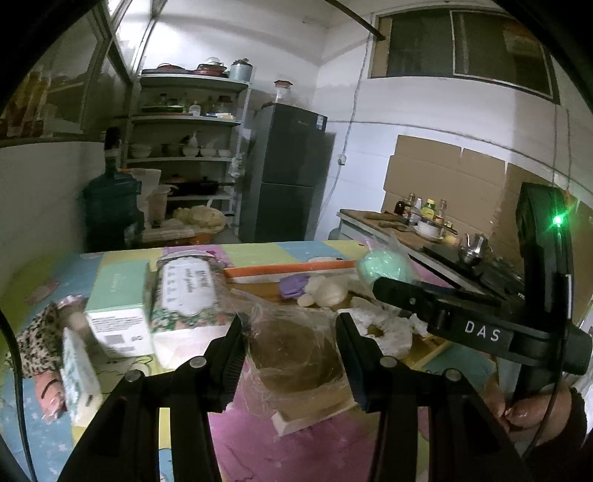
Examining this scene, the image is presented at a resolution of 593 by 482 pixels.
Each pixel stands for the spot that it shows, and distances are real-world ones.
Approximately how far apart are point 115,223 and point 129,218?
0.067m

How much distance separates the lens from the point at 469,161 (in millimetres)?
1029

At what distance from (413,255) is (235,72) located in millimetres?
1971

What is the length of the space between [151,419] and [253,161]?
2.155m

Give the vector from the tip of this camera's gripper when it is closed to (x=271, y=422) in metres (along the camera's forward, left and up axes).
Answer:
(0.026, 0.019, -0.103)

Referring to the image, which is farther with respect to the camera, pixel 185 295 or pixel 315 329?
pixel 185 295

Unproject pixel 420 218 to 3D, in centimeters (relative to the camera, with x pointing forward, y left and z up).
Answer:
(114.7, -71.8, 22.9)

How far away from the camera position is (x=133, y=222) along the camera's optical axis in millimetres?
791

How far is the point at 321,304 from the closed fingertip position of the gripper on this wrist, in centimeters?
16.1

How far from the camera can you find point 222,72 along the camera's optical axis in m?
1.398

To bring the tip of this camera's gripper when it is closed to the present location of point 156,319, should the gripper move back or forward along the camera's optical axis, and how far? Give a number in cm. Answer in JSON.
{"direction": "forward", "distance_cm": 3.7}

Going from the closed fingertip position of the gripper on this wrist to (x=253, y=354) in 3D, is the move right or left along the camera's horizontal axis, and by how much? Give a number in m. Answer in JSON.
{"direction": "left", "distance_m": 0.019}

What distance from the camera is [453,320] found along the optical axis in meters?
0.091

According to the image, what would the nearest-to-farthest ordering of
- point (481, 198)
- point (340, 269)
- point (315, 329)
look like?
1. point (315, 329)
2. point (340, 269)
3. point (481, 198)

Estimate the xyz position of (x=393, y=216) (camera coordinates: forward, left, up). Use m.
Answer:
(1.357, -0.639, 0.273)

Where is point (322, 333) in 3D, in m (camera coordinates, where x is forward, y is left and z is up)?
(0.112, -0.014, -0.038)

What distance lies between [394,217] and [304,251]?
1.091 metres

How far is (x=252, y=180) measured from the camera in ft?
6.513

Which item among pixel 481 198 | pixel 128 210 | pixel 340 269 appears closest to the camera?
pixel 340 269

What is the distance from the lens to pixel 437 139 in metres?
1.195

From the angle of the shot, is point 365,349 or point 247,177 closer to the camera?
point 365,349

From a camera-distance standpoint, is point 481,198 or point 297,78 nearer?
point 481,198

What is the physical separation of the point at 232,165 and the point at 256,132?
0.444 metres

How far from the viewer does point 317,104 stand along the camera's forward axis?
85.17 inches

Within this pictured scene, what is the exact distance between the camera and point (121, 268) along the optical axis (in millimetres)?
199

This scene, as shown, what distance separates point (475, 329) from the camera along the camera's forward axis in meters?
0.081

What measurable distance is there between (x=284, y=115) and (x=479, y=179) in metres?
1.546
